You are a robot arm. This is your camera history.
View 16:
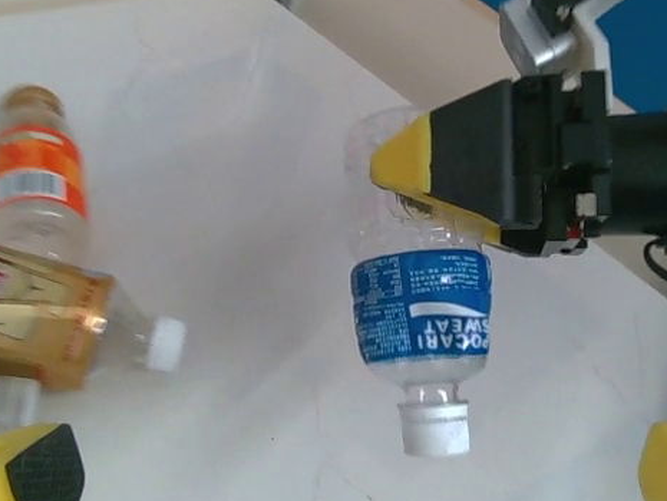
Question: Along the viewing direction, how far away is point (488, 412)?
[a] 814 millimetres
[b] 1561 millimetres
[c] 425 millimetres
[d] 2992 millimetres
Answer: c

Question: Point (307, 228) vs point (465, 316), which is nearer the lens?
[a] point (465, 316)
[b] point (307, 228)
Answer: a

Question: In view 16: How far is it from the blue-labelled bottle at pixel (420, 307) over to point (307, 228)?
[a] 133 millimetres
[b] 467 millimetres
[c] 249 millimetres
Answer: c

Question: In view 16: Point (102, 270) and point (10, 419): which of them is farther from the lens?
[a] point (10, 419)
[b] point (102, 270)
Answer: b

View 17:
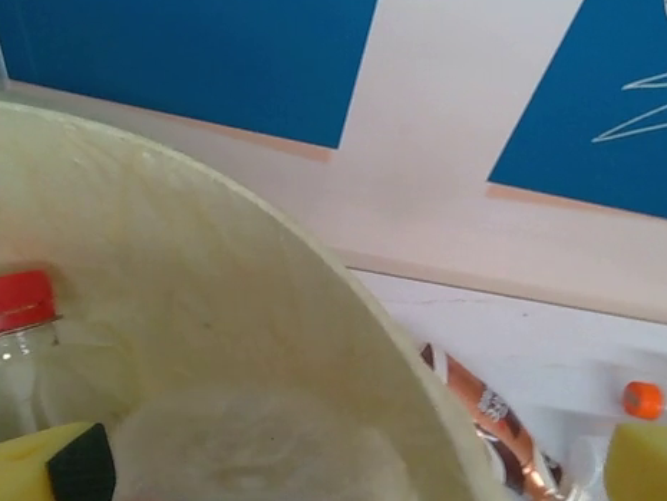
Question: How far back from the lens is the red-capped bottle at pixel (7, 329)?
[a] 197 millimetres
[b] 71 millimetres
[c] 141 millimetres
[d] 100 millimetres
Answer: a

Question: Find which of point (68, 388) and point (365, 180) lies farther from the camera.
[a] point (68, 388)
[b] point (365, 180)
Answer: b

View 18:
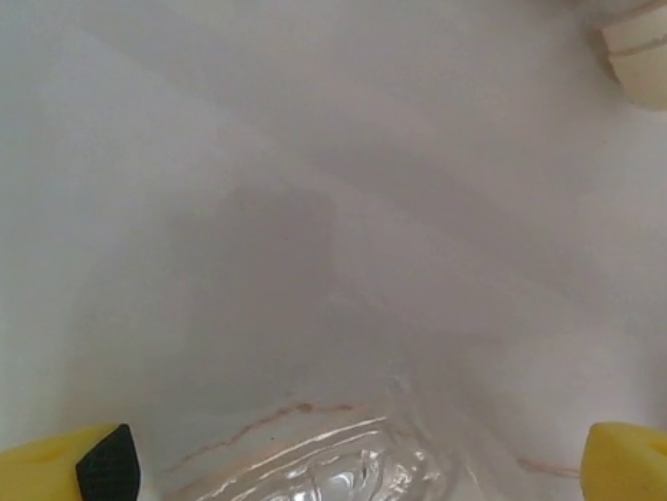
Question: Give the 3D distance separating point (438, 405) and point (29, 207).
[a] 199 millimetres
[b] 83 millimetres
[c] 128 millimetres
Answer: b

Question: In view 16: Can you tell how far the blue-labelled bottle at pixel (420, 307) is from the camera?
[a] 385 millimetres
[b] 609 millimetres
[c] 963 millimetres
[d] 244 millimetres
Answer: d

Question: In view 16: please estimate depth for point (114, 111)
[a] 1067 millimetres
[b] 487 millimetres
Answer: b

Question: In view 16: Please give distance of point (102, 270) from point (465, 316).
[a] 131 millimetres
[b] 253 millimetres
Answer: b

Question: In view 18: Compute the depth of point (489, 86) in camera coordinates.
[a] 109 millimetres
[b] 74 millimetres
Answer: a

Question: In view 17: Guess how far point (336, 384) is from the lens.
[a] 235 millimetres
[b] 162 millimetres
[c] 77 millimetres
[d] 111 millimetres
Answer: b

